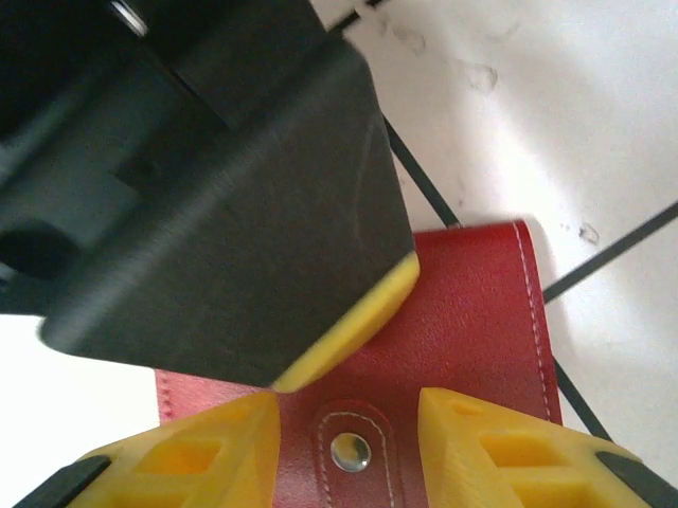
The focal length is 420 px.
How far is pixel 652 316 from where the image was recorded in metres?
0.119

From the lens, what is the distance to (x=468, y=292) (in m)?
0.110

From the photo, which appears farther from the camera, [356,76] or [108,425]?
[108,425]

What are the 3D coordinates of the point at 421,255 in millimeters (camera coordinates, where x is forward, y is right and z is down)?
(112, 22, -1)

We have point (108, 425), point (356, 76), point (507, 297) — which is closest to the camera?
point (356, 76)

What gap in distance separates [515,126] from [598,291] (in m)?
0.053

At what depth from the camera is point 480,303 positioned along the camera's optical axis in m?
0.109

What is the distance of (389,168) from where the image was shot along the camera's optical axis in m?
0.064

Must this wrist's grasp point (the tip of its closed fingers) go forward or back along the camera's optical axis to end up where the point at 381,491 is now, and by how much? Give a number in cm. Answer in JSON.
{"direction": "forward", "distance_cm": 1.9}

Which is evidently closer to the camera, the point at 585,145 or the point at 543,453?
the point at 543,453

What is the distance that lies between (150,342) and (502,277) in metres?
0.085

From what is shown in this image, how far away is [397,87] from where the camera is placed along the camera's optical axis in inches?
4.82

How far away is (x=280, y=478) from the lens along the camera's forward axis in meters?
0.116

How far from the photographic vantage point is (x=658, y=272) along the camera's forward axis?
11.8 cm

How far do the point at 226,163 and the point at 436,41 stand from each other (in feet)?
0.307

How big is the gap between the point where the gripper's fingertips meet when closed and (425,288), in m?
0.038

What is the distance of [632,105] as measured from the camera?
11.7 cm

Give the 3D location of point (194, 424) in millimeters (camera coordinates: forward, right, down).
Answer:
(74, -26, 30)

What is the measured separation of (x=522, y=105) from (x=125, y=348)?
0.118 meters

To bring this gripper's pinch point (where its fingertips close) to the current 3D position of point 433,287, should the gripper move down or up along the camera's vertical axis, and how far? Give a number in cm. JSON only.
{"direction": "up", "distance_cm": 2.7}

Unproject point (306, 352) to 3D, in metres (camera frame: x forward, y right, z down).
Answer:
(0.074, -0.006, 0.017)

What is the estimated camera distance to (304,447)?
0.115 m

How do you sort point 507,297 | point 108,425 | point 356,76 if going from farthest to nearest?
point 108,425
point 507,297
point 356,76

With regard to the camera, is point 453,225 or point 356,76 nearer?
point 356,76

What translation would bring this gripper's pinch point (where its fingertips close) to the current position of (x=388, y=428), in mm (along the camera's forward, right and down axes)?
(18, 11, 11)

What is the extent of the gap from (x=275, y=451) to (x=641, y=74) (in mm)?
139

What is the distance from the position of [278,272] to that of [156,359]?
2.2 centimetres
